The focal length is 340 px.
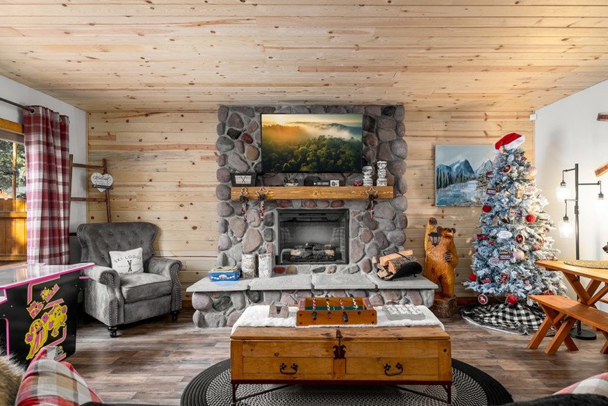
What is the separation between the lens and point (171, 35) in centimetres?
250

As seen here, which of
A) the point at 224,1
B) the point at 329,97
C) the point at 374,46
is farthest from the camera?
the point at 329,97

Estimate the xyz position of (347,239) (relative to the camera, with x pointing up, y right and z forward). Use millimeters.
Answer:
(-453, 540, 4204)

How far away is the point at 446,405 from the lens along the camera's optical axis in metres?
2.06

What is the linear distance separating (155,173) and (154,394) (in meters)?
2.84

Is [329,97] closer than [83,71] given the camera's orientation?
No

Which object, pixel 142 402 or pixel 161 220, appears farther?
pixel 161 220

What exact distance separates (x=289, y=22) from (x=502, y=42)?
5.32ft

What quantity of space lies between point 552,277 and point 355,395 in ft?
8.92

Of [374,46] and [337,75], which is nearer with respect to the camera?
[374,46]

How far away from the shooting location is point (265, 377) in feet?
6.75

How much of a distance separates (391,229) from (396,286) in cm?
84

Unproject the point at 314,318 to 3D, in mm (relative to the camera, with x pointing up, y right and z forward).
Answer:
(-754, 71, 2209)

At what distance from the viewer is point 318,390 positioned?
2321 mm

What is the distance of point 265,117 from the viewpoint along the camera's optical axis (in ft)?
13.4

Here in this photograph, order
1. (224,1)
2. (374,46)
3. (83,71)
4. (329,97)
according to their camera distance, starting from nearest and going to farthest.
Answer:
(224,1)
(374,46)
(83,71)
(329,97)

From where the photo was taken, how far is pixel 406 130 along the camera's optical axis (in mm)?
4373

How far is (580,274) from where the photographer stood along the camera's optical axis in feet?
8.17

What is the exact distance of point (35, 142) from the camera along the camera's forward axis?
3.44 metres

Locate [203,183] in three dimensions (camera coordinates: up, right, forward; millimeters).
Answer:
(252, -1279, 4386)

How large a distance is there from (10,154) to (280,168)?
266 centimetres

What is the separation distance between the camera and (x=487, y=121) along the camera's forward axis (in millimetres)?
4359

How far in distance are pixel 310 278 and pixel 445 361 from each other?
2014 mm
